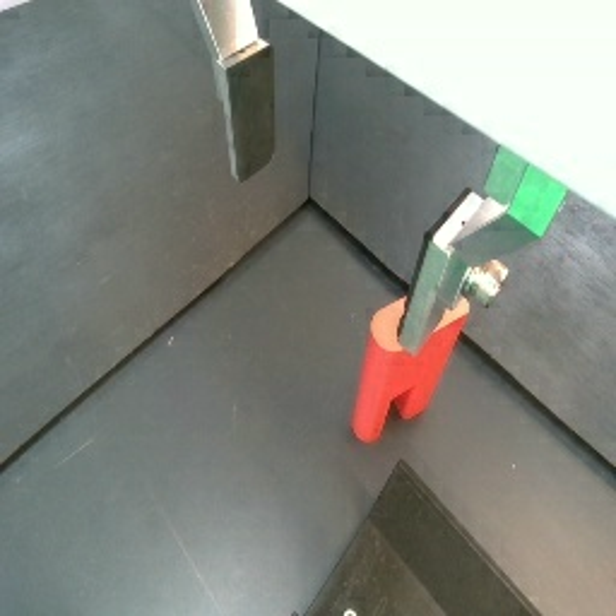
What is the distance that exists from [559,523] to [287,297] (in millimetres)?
250

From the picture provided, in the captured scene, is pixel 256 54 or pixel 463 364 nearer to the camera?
pixel 256 54

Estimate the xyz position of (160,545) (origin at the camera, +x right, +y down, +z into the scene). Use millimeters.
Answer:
(-98, 122, 260)

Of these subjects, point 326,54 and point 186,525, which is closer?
point 186,525

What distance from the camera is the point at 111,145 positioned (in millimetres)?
308

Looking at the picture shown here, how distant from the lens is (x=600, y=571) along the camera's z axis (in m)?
0.25

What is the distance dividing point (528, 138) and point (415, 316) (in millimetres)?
62

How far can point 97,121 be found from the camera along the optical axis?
30.2 centimetres

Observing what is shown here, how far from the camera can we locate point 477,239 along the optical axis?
0.10 meters

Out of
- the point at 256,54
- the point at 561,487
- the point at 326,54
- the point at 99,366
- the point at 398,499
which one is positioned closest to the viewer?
the point at 256,54

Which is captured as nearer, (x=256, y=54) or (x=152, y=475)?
(x=256, y=54)

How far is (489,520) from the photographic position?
0.27 metres

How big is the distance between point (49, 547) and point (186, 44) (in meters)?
0.32

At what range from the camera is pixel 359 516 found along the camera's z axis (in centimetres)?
26.9

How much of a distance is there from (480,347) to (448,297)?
0.25m

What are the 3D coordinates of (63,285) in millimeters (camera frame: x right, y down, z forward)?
(-186, -15, 294)

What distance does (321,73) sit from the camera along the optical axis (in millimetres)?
406

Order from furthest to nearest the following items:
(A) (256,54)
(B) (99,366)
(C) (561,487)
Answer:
(B) (99,366) → (C) (561,487) → (A) (256,54)

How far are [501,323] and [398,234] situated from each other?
0.355 feet

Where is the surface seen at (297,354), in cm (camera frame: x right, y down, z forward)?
(-0.3, 2.9, 33.0)

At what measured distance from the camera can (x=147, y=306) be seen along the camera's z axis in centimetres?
32.7

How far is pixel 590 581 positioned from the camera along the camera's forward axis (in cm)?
24.9

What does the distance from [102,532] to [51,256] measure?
160 mm
